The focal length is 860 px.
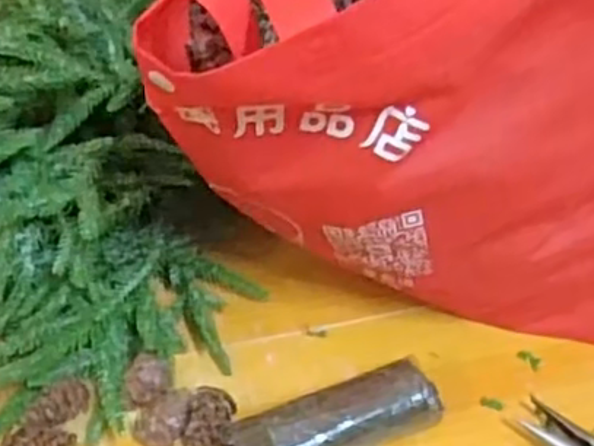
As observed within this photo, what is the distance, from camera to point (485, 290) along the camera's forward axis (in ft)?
1.51

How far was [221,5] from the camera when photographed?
355mm

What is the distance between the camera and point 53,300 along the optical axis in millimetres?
449

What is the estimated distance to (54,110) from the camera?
504 mm

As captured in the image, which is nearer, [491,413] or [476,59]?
[476,59]

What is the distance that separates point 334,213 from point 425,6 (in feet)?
0.38

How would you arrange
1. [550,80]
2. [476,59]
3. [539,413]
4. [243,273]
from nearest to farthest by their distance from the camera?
[476,59], [550,80], [539,413], [243,273]

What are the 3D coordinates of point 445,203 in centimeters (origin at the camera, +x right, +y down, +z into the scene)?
(7.1, -0.9, 41.4)

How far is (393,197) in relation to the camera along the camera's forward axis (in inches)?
16.02

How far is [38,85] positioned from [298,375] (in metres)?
0.21

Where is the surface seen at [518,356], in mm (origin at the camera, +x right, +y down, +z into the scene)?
(126, 76, 489)

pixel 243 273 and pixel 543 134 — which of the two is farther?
pixel 243 273

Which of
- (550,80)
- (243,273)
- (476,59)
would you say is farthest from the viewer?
(243,273)

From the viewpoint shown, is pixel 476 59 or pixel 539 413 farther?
pixel 539 413

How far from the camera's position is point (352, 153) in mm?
389

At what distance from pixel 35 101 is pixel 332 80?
0.737ft

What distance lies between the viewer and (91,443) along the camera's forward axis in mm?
447

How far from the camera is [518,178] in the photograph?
42.5cm

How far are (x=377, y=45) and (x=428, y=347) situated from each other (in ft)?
0.70

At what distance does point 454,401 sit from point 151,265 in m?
0.18

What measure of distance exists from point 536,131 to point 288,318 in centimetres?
17.7

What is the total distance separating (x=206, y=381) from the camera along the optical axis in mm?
474

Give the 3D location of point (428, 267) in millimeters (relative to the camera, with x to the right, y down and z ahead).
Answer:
(68, 23, 445)
